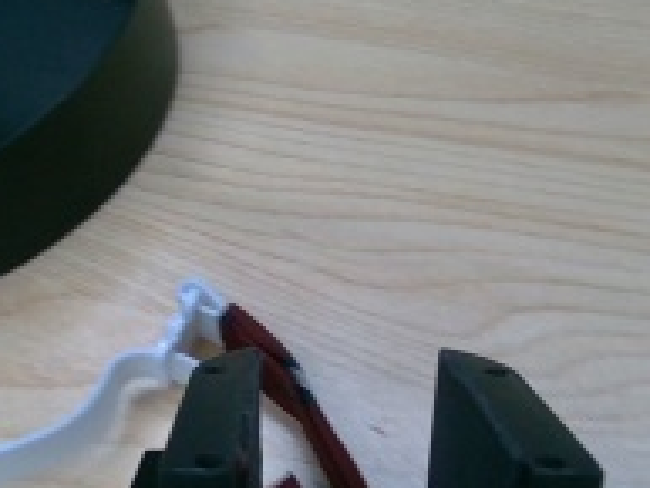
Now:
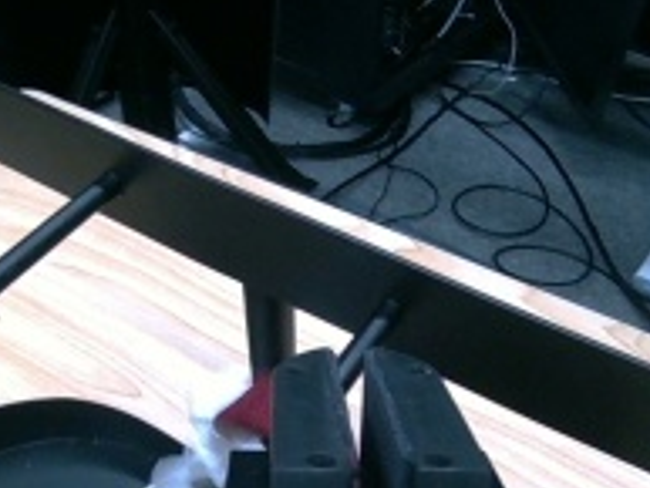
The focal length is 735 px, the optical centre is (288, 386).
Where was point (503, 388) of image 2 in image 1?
moved
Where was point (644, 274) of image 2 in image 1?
out of view
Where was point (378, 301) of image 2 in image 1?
moved
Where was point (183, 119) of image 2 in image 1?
out of view
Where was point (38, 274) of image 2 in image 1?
out of view
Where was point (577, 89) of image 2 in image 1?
out of view
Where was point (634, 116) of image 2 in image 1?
out of view
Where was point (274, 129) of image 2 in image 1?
out of view
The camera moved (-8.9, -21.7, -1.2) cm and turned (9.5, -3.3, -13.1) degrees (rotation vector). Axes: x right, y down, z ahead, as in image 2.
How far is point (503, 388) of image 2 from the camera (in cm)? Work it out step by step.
In image 1: it moved, so can't triangulate
Estimated depth ≈ 13.1 cm
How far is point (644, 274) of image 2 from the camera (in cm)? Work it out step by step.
In image 1: out of view, so can't triangulate
Estimated depth ≈ 131.2 cm
